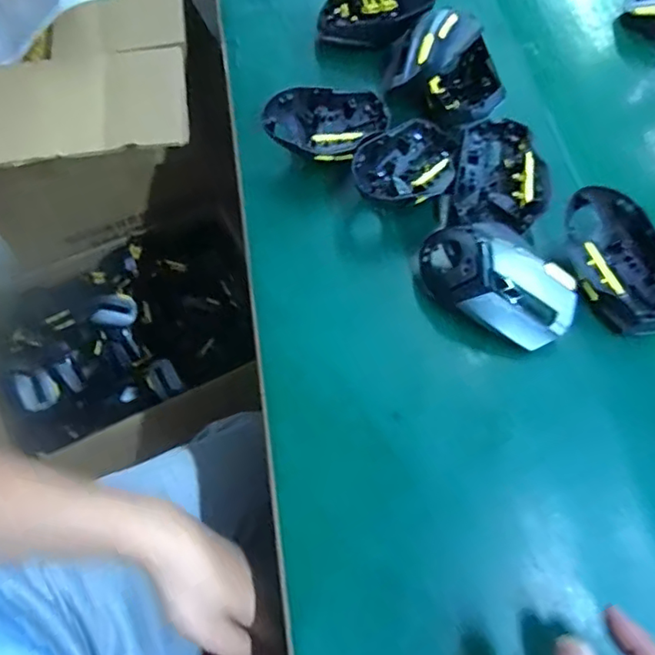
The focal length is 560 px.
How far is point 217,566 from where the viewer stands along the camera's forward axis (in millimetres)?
379

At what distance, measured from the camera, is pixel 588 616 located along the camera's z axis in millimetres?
352

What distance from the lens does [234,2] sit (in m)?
0.622

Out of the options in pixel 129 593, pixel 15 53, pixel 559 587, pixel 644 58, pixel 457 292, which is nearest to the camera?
pixel 559 587

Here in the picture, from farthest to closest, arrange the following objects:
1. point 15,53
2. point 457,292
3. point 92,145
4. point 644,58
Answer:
point 15,53 > point 92,145 > point 644,58 > point 457,292

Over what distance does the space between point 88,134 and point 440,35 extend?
15.95 inches

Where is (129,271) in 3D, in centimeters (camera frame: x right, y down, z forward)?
(-37.0, -10.4, 105.1)

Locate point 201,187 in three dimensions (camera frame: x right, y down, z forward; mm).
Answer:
(-250, -277, 1109)

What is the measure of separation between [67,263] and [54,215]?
0.115m

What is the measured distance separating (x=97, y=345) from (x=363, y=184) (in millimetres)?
732

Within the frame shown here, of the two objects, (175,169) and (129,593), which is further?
(175,169)

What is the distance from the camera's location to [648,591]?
0.364m

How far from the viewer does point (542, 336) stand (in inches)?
16.37

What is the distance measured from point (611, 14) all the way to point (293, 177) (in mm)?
410

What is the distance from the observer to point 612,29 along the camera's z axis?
602 mm

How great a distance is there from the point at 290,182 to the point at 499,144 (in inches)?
7.25

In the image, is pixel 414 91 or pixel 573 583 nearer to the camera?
pixel 573 583

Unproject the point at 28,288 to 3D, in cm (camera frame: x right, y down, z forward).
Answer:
(-57.9, -7.5, 108.9)

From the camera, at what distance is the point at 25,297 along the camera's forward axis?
108.4cm

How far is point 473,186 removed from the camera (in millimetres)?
482

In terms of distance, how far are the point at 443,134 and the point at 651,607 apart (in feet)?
1.274

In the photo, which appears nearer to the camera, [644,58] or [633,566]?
[633,566]

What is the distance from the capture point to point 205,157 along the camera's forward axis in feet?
3.543
